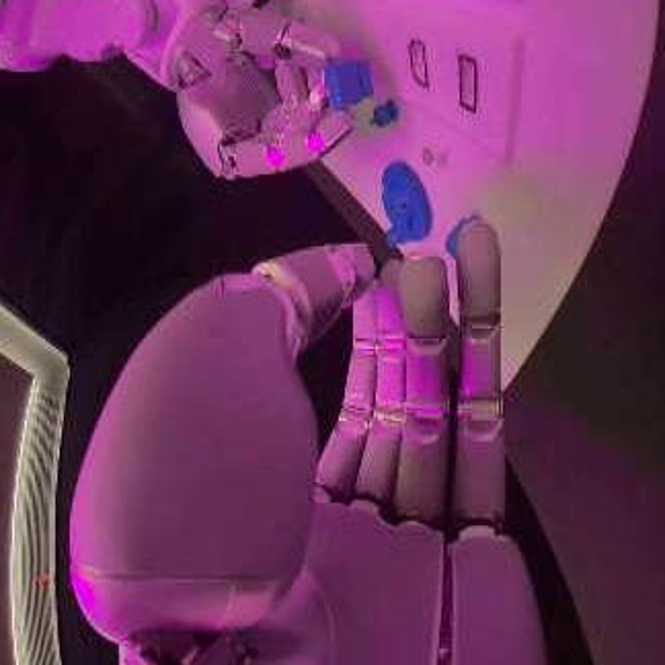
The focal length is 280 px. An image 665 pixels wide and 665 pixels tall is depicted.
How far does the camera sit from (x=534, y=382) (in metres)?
0.19

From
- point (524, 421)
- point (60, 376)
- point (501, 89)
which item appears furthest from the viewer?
point (60, 376)

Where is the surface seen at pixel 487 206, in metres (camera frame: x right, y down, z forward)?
(0.100, -0.063, 0.156)

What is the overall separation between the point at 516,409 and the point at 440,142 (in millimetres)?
200

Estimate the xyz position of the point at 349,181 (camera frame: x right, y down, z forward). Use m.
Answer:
(0.027, -0.168, 0.367)

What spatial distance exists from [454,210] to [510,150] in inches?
2.88

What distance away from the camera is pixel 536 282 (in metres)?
0.14

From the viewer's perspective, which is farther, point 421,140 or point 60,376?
point 60,376

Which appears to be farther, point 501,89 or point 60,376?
point 60,376

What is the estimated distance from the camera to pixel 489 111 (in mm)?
109

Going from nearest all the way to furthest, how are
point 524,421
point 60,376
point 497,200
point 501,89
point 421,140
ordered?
point 501,89
point 497,200
point 421,140
point 524,421
point 60,376

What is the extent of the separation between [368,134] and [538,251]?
18.4 cm

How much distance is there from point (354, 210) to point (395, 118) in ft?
0.88

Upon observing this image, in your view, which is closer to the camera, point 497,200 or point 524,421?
point 497,200

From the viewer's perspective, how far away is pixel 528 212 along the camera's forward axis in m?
0.13

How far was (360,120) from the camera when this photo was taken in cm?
24.7

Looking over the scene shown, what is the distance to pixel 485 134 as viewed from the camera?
119 mm

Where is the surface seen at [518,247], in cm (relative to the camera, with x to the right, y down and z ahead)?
(11.5, -4.1, 14.8)

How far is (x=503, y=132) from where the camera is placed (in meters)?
0.11

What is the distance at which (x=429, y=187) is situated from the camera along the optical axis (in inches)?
8.06

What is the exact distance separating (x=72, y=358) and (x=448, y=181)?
5.911 feet

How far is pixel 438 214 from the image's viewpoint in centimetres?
21.3

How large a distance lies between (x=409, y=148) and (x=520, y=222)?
0.340 ft
